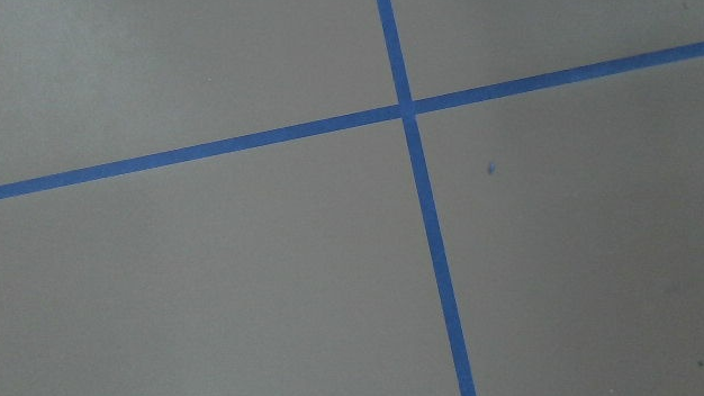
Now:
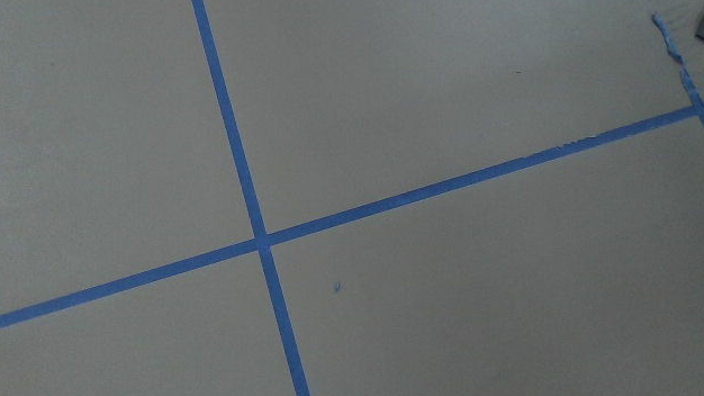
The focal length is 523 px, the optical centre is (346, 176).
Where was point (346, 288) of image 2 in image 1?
[499, 169]
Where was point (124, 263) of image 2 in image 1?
[254, 119]
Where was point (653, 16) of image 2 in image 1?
out of view
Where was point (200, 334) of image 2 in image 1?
[334, 202]
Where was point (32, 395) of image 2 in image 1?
[156, 246]
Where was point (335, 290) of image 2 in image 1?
[486, 170]
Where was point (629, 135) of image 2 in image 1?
out of view
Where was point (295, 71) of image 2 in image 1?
out of view
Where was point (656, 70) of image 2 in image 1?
out of view
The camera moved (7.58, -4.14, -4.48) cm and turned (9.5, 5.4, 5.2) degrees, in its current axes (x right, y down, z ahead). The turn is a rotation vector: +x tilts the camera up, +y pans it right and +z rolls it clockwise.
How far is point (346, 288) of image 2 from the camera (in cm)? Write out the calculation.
Match in image 1: (499, 169)
Lens distortion: small
With the camera's turn undone = (499, 169) rotated by (-9.5, -5.4, -5.2) degrees = (451, 244)
Shift in x = 451 - 346 = 105 px
Pixels from centre = 451 - 346 = 105 px
Depth = (focal length * move right - pixels from centre * move ahead) / shift = (523 * 7.58 - 105 * (-4.48)) / 105 = (3964.34 - (-470.4)) / 105 = 4434.74 / 105 = 42.2 cm
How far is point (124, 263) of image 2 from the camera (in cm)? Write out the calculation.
Match in image 1: (254, 119)
Lens distortion: small
With the camera's turn undone = (254, 119) rotated by (-9.5, -5.4, -5.2) degrees = (202, 217)
Shift in x = 202 - 124 = 78 px
Pixels from centre = 202 - 346 = -144 px
Depth = (focal length * move right - pixels from centre * move ahead) / shift = (523 * 7.58 - (-144) * (-4.48)) / 78 = (3964.34 - 645.12) / 78 = 3319.22 / 78 = 42.6 cm
